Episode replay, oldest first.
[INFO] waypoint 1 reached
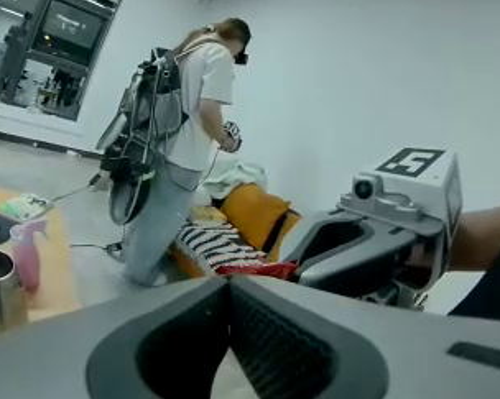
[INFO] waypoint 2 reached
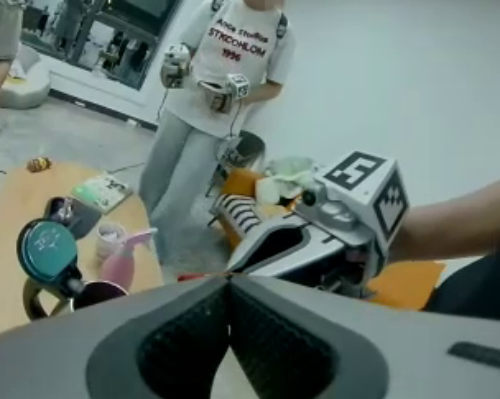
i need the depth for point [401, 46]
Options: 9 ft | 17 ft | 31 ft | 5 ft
5 ft
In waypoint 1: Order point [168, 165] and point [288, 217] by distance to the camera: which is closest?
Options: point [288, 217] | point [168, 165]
point [168, 165]
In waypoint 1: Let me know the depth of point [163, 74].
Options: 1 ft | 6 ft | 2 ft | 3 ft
3 ft
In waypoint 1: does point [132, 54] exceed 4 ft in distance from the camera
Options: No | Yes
Yes
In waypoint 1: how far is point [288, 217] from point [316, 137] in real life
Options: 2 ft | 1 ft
2 ft
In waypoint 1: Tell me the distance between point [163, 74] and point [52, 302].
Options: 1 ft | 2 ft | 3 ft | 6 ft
3 ft
